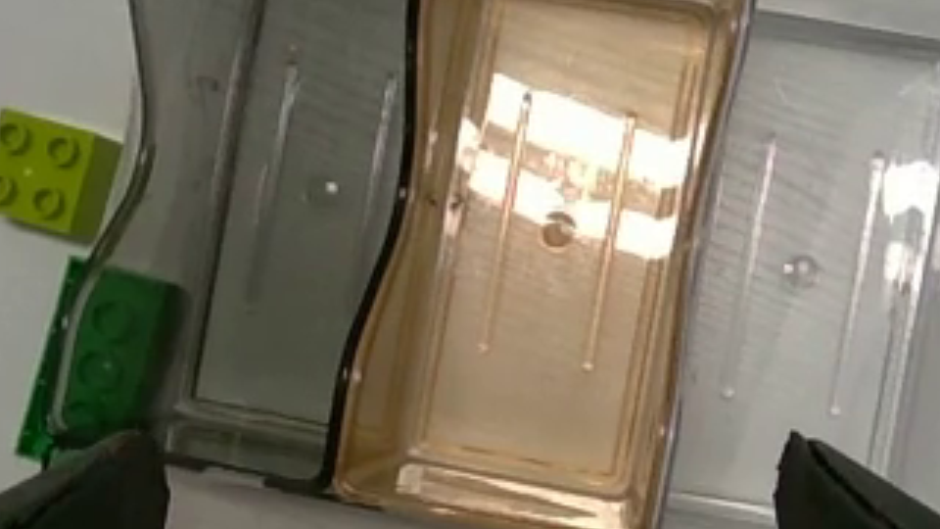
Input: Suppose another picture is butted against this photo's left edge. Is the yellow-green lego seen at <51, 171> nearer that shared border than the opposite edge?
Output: Yes
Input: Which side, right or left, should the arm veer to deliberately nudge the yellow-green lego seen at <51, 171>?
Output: Left
